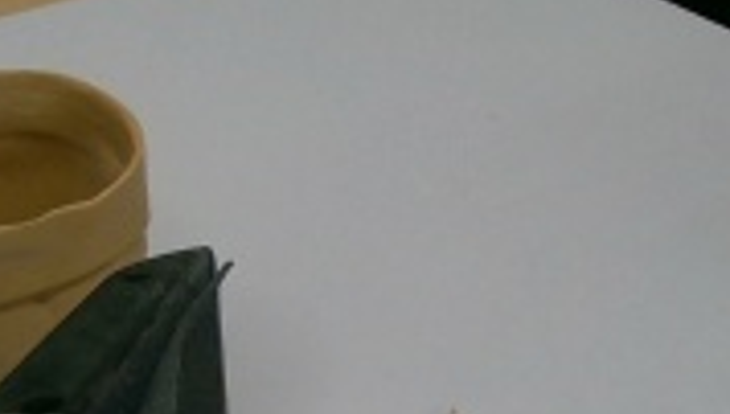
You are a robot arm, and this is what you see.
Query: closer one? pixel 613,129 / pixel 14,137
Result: Pixel 14,137.
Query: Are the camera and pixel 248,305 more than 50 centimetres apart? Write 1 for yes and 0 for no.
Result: 0
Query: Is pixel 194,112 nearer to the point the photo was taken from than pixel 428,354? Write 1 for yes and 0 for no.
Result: 0
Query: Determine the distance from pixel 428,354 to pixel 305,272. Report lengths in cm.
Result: 5.3 centimetres.
